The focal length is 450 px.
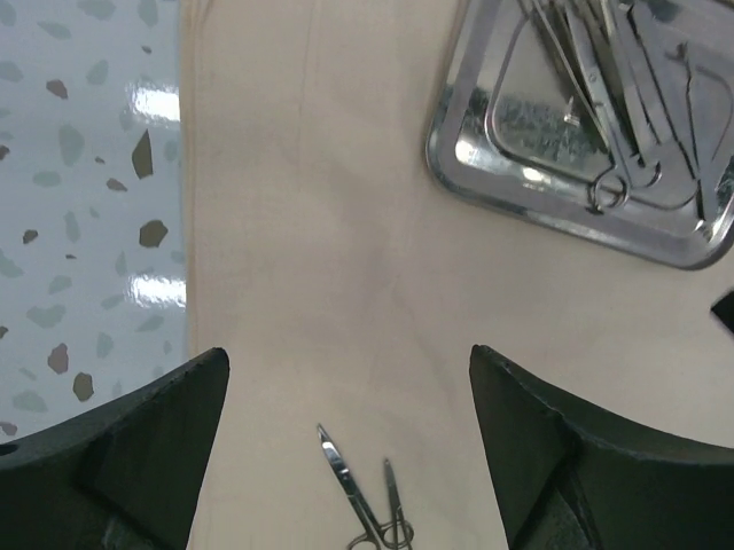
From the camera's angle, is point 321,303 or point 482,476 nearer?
point 321,303

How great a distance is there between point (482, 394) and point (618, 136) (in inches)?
9.68

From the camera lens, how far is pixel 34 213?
0.829 ft

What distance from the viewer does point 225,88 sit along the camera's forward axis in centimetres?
25.1

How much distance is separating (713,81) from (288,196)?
29.3 cm

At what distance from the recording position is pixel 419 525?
35.8 cm

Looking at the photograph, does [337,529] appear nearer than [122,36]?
No

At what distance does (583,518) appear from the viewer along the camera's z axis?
0.239 ft

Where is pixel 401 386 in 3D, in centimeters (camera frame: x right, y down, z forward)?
(2.0, 7.7, 32.1)

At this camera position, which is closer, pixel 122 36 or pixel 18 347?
pixel 122 36

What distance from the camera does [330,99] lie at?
262mm

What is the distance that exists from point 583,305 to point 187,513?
29.7 centimetres

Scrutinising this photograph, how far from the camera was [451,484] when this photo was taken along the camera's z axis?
0.35 m

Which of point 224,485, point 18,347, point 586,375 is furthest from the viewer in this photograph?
point 586,375

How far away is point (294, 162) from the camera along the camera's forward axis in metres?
0.27

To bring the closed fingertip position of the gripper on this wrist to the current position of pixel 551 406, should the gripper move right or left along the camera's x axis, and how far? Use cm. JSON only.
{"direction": "right", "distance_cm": 4.5}

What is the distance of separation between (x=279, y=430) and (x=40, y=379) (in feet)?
0.51

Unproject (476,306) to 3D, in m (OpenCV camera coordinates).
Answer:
(0.071, 0.019, 0.314)

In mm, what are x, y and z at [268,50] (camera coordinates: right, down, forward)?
(-60, -128, 250)

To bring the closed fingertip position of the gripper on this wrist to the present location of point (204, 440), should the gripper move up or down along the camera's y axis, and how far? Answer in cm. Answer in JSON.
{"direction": "down", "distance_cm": 2.1}

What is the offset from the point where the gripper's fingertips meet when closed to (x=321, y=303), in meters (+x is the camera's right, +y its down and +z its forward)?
(-0.026, -0.008, 0.146)

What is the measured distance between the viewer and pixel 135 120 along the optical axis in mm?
248

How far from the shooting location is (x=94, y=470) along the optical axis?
7.5cm

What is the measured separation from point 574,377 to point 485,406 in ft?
0.82

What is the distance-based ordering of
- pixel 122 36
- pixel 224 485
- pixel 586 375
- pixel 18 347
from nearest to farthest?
pixel 122 36, pixel 18 347, pixel 224 485, pixel 586 375

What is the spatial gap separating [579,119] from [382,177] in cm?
13.5

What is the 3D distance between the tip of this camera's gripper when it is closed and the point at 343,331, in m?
0.15
